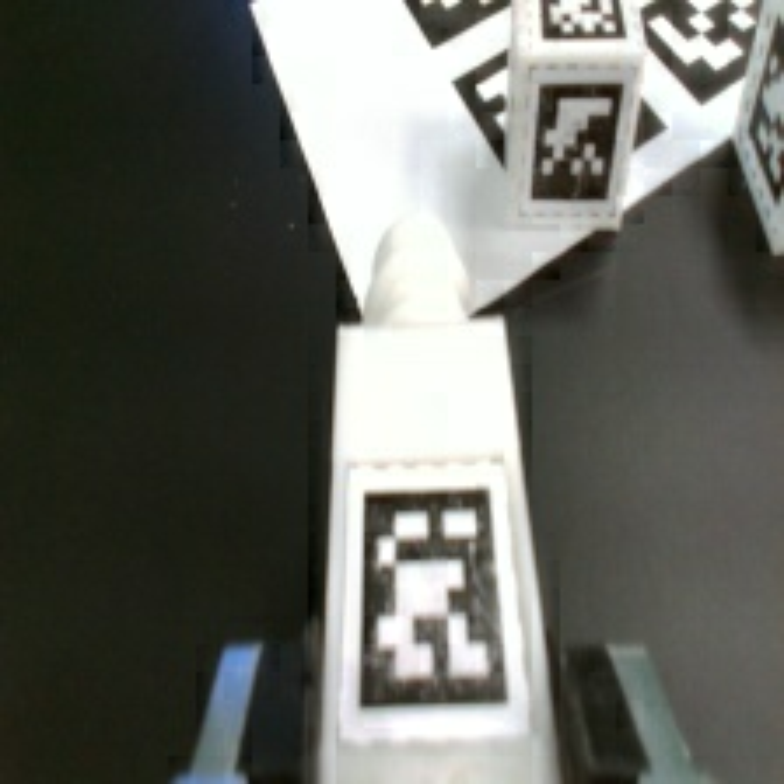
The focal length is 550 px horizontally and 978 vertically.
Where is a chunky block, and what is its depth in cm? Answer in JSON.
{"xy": [575, 68], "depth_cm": 13.6}
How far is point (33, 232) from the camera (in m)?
0.172
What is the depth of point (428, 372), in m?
0.087
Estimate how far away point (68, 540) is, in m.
0.126
